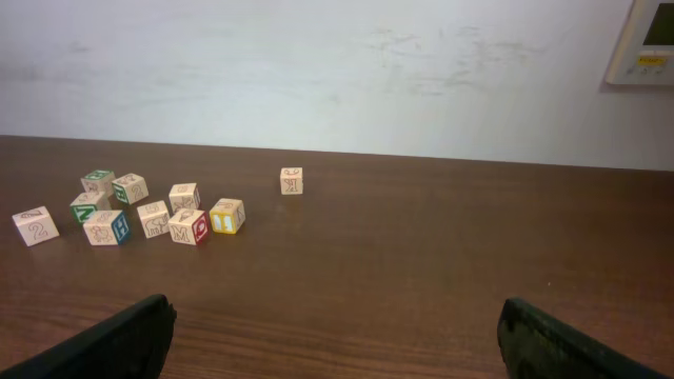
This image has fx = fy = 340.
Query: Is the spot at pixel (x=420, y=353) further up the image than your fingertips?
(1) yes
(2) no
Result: 2
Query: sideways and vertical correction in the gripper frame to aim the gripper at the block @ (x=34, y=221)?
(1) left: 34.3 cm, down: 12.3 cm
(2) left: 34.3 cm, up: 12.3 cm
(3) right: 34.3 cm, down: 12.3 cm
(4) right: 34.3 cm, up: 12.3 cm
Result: 1
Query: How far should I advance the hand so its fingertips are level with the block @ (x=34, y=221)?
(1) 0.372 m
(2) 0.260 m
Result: 2
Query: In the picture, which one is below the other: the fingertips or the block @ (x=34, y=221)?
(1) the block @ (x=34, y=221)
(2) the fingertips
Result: 2
